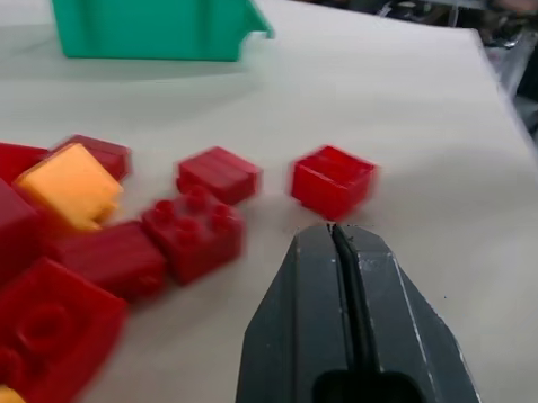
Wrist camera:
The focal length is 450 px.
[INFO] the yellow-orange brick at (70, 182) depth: 17.6 cm
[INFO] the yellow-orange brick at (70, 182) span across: 3.3 cm
